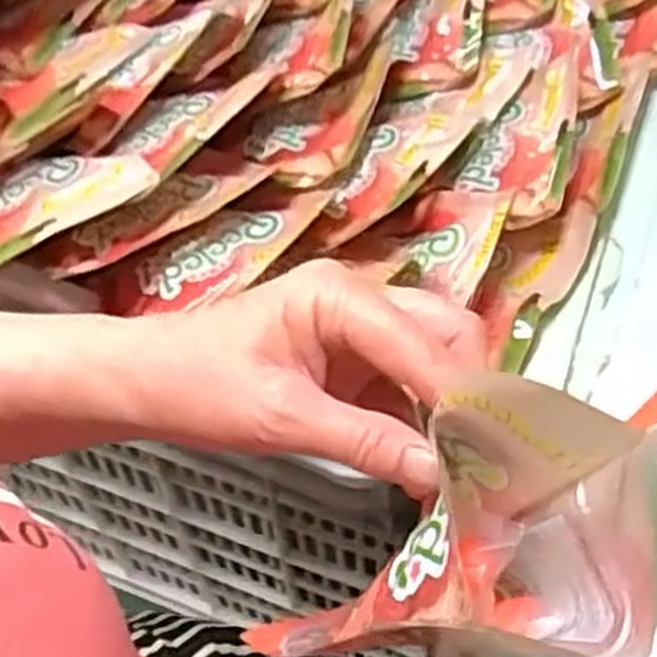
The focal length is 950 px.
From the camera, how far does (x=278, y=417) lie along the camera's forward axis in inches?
12.62

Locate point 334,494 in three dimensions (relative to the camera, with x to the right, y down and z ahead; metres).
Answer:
(0.005, 0.121, 0.681)

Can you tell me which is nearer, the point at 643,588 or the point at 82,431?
the point at 643,588

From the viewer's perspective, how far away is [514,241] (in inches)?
23.91

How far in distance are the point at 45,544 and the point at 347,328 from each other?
12.0cm

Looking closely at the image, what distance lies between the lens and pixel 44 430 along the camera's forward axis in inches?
14.74

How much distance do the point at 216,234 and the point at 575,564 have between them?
359 millimetres

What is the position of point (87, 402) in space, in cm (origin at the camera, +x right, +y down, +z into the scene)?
(-8.7, 2.8, 35.3)

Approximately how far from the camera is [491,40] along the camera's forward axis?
0.737 metres

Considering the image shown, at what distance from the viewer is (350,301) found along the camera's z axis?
0.329 meters

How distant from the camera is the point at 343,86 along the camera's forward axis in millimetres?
710

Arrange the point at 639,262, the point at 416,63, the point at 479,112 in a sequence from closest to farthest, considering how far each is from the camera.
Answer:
1. the point at 639,262
2. the point at 479,112
3. the point at 416,63

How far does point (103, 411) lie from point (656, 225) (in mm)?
402

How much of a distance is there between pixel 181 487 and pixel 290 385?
582 millimetres

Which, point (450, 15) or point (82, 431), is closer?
point (82, 431)

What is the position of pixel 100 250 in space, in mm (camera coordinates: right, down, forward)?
(-142, -46, 624)

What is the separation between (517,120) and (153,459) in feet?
1.382

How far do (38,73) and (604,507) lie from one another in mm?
569

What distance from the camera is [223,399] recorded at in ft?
1.073

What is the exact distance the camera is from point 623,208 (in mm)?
627

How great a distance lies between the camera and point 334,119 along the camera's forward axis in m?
0.684

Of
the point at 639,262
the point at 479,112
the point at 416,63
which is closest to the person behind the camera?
the point at 639,262
